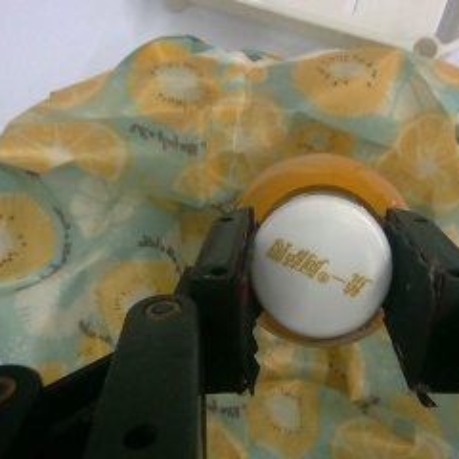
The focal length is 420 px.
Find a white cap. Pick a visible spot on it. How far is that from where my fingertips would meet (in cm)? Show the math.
Where the fingertips would meet: at (316, 257), depth ≈ 11.4 cm
White cap: at (322, 251), depth ≈ 9.0 cm
Forward = object depth − fingertip depth = 9.0 − 11.4 = -2.4 cm
Right of the fingertips ≈ -0.1 cm
Down from the fingertips ≈ -0.3 cm
Total distance = √(forward² + right² + down²) = √((-2.4)² + (-0.1)² + (-0.3)²) = 2.4 cm
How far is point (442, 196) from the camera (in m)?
0.20
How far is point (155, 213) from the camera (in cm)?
21.2
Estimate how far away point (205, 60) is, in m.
0.20
